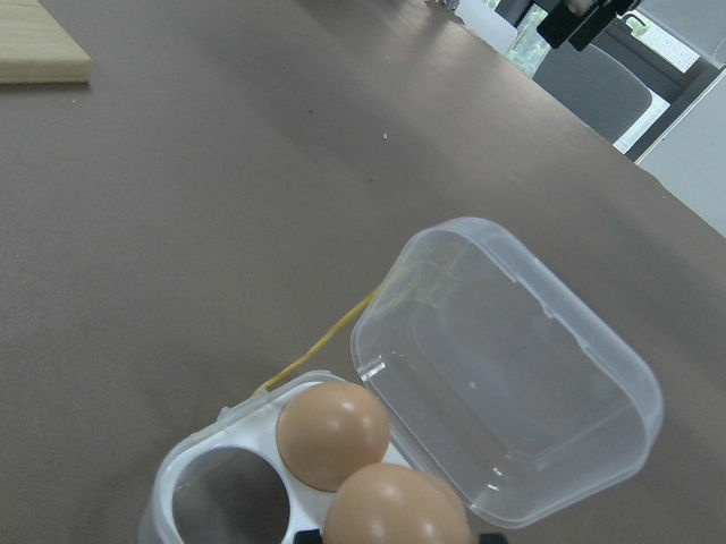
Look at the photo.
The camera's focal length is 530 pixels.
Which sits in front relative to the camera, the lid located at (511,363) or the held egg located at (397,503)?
The held egg

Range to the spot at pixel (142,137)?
34.5 centimetres

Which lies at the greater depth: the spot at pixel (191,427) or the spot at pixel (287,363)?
The spot at pixel (287,363)

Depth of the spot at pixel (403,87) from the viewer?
67.2 centimetres

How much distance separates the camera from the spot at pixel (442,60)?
86.6 centimetres

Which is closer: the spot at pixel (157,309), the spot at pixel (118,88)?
The spot at pixel (157,309)

